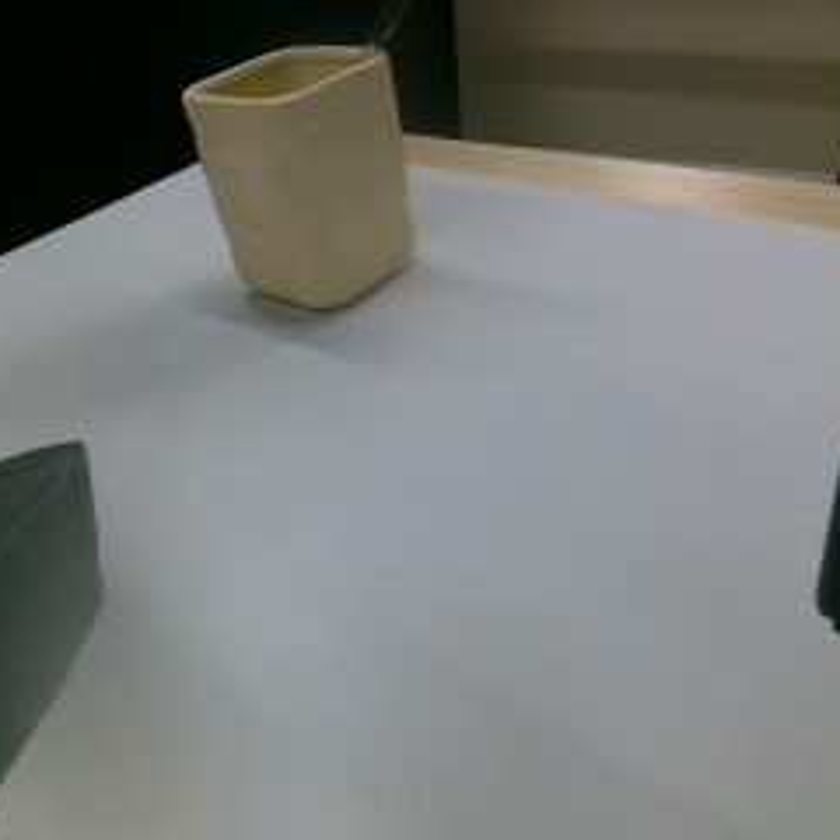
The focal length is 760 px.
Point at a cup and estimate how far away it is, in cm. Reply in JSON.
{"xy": [292, 113], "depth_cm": 32.5}
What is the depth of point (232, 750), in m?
0.207
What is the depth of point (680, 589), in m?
0.222
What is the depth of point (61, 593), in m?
0.080
